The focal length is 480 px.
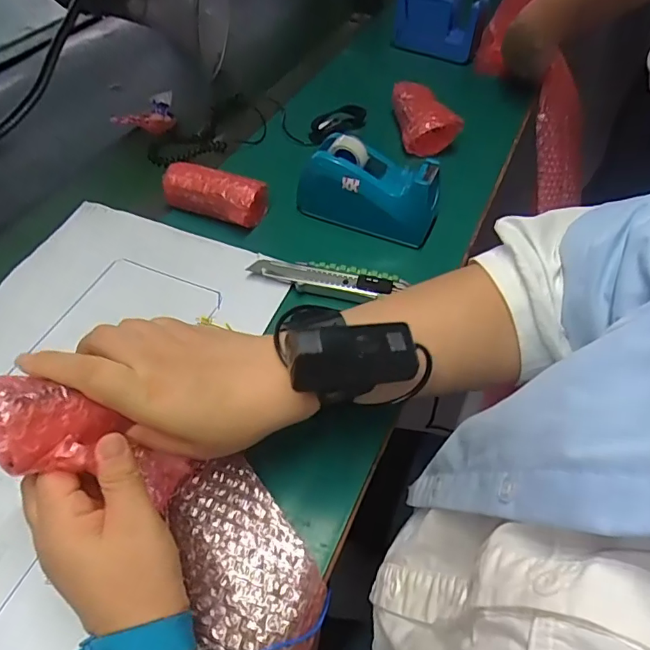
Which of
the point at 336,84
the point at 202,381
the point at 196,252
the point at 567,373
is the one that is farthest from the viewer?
the point at 336,84

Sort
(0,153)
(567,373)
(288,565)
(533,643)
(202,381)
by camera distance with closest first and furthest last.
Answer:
(533,643) → (567,373) → (202,381) → (288,565) → (0,153)

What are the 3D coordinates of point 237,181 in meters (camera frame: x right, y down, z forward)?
(-0.088, -0.144, 0.483)

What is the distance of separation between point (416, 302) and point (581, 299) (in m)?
0.100

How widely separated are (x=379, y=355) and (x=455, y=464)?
0.089 metres

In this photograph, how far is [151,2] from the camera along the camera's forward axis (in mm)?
665

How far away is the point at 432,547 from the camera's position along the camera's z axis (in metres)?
0.277

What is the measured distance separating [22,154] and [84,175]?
0.372 feet

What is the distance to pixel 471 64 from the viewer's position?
744 millimetres

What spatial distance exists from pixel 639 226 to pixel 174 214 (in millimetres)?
418

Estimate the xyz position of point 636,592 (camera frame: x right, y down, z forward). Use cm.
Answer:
(10.1, 8.7, 15.6)

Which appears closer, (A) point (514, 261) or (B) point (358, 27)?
(A) point (514, 261)

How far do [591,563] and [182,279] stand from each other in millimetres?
389

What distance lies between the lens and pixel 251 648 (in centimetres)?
28.0

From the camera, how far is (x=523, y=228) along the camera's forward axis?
1.069 ft

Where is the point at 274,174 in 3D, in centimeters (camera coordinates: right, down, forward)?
(-6.8, -20.3, 64.6)

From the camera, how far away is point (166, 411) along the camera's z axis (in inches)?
10.47

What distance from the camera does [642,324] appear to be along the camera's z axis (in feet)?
0.671

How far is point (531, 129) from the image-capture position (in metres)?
0.670

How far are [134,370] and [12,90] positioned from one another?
0.629m

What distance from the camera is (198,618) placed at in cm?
28.8

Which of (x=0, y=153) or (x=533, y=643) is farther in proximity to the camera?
(x=0, y=153)
